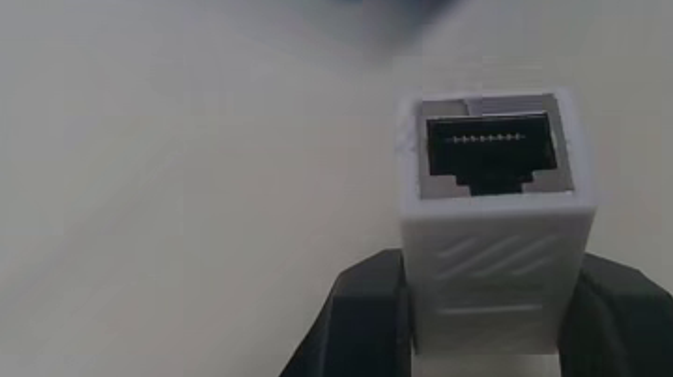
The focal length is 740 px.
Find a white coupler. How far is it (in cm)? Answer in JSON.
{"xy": [492, 234], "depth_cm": 8.0}
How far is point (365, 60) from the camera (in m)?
0.155
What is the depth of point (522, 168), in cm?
8.0
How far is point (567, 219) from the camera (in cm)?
7.8
